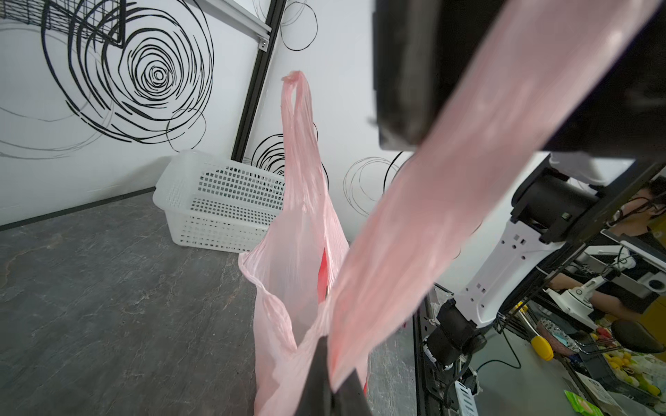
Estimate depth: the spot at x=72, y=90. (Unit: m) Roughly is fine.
0.39 m
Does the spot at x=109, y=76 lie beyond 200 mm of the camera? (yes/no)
Yes
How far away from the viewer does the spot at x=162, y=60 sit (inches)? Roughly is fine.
19 in
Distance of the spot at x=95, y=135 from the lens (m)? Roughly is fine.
0.44 m
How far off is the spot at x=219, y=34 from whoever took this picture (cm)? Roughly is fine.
57 cm
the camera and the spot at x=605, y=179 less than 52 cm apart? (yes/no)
Yes
